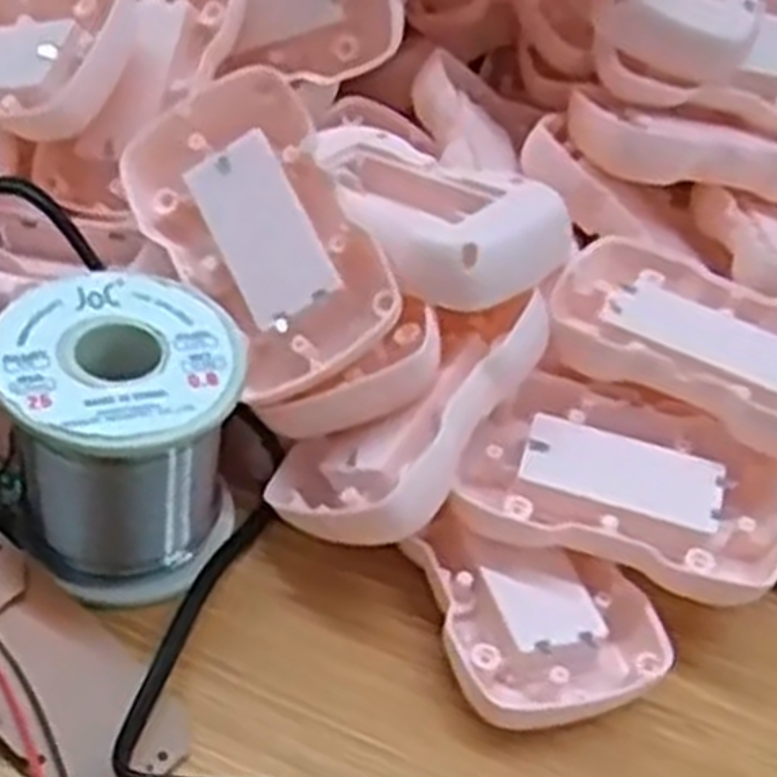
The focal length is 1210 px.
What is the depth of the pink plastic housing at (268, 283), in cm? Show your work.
Endpoints: (181, 102), (345, 369)
True size ≈ 8.7 cm
Size in pixels = √((345 - 181)² + (369 - 102)²) = 313 px
Depth = focal length · true size / size in pixels = 1210 · 8.7 / 313 = 33.6 cm
